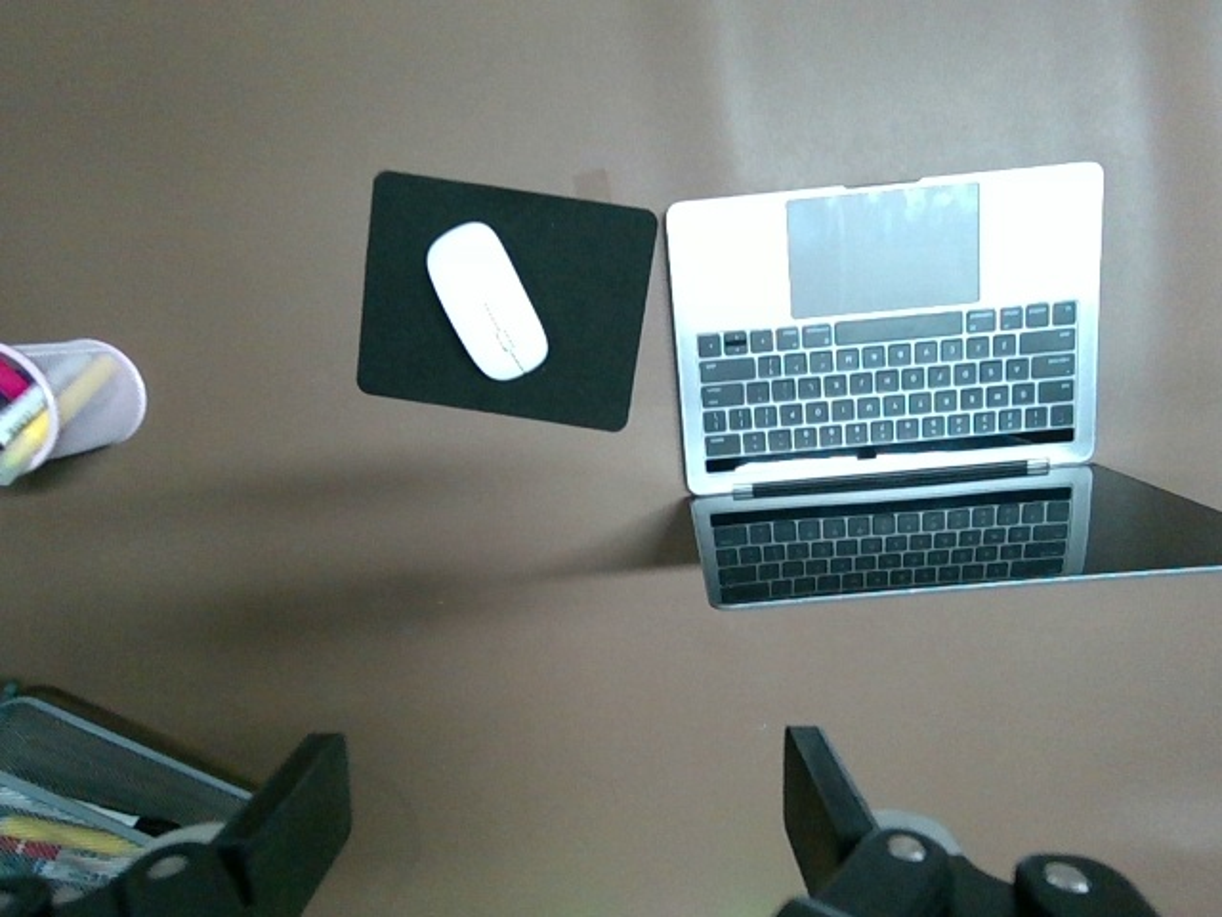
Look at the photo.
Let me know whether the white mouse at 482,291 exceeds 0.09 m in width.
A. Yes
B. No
B
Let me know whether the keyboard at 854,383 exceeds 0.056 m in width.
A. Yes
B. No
A
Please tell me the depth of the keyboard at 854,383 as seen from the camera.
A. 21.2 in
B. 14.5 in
A
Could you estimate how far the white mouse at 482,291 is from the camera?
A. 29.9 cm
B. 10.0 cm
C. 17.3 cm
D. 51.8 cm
D
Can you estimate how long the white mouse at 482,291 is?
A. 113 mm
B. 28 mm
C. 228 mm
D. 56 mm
A
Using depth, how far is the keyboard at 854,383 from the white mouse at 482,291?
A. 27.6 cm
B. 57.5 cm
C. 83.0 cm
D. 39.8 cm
A
